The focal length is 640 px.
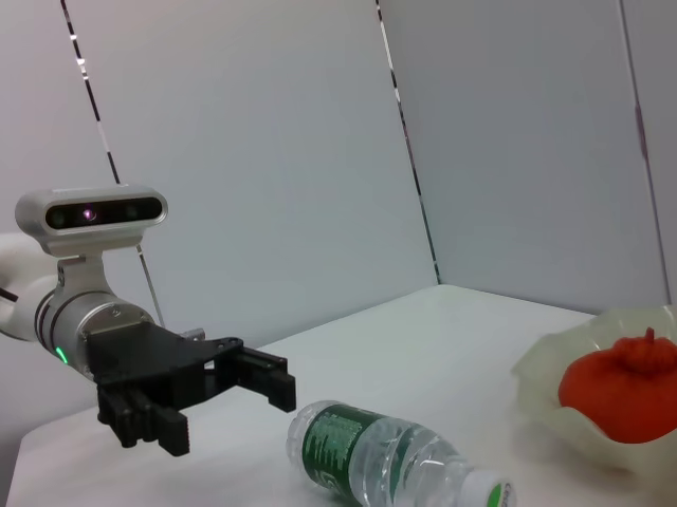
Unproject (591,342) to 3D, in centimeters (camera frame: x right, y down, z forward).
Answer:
(19.1, 6.8, 50.1)

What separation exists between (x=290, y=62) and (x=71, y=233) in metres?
0.545

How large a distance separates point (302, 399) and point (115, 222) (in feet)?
1.046

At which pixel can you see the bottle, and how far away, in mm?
[390, 459], 393 mm

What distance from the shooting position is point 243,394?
2.336ft

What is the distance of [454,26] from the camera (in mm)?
774

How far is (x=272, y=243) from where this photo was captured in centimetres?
89.0

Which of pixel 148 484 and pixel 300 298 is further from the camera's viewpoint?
pixel 300 298

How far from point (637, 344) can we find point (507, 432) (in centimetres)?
13.0

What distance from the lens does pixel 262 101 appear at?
0.862 metres

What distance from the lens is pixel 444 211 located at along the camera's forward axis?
918 millimetres

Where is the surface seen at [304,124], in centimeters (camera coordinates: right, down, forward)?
(-5.8, -18.1, 88.6)

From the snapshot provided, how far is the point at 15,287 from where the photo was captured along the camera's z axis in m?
0.482

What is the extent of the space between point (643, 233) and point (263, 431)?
1.327 feet

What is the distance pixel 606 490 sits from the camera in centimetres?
39.7

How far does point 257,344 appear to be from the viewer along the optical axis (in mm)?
897

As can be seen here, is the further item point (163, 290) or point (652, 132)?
point (163, 290)

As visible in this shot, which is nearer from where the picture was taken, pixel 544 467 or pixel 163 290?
pixel 544 467
